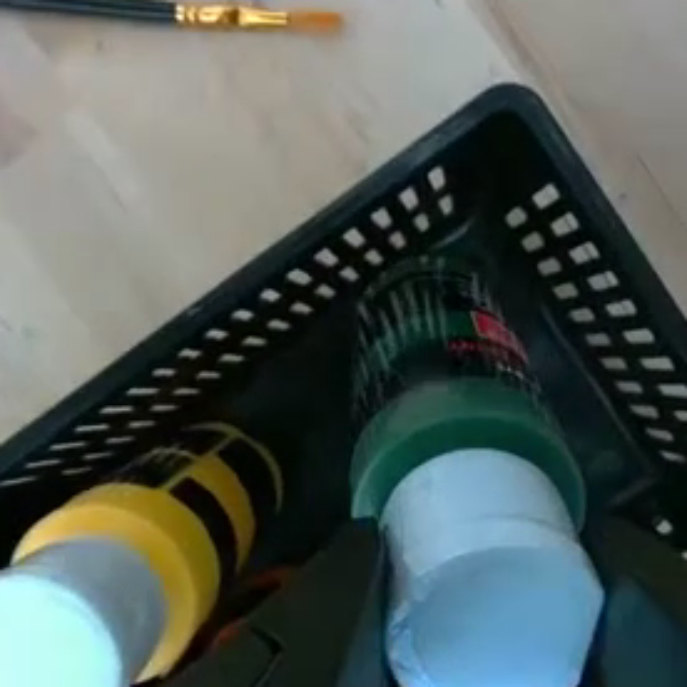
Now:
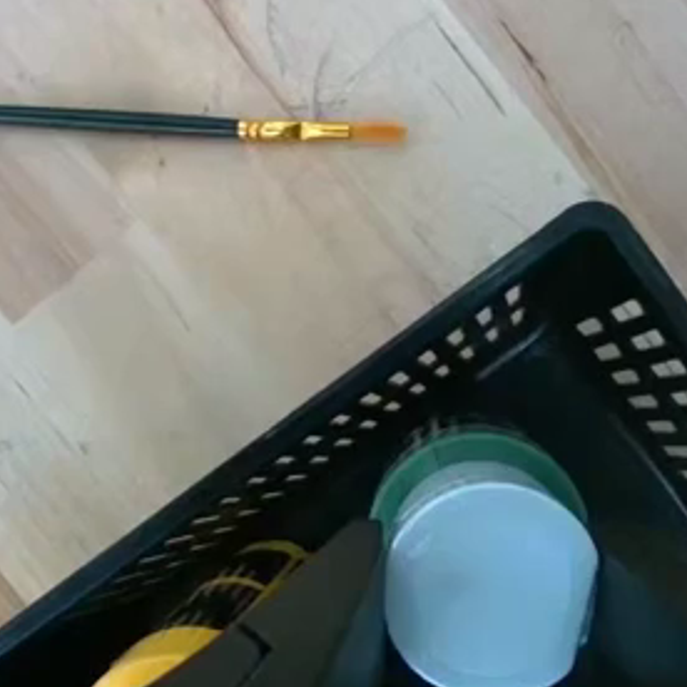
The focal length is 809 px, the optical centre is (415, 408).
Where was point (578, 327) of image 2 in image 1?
[506, 218]
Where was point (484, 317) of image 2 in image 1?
[408, 199]
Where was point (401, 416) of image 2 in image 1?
[335, 303]
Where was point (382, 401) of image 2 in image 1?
[312, 283]
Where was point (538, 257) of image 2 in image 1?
[458, 137]
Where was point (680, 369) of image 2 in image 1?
[596, 253]
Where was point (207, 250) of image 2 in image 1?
[146, 136]
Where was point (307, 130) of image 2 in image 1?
[245, 16]
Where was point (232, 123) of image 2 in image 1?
[170, 6]
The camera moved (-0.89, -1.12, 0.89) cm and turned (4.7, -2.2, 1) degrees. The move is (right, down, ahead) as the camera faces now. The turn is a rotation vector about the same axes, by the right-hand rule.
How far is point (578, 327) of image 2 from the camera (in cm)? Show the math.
In image 1: (506, 218)
Lens distortion: small
Without the rotation = (506, 218) rotated by (-4.7, 2.2, -1) degrees = (533, 284)
Shift in x = 533 - 578 = -45 px
Pixels from centre = 533 - 415 = 118 px
Depth = (focal length * move right - pixels from centre * move ahead) / shift = (809 * (-0.89) - 118 * 0.89) / (-45) = (-720.01 - 105.02) / (-45) = -825.03 / (-45) = 18.3 cm
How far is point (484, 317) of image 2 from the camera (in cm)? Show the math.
In image 1: (408, 199)
Lens distortion: small
Without the rotation = (408, 199) rotated by (-4.7, 2.2, -1) degrees = (436, 268)
Shift in y = 268 - 317 = -49 px
Pixels from centre = 268 - 408 = -140 px
Depth = (focal length * move down - pixels from centre * move ahead) / shift = (809 * (-1.12) - (-140) * 0.89) / (-49) = (-906.08 - (-124.6)) / (-49) = -781.48 / (-49) = 15.9 cm
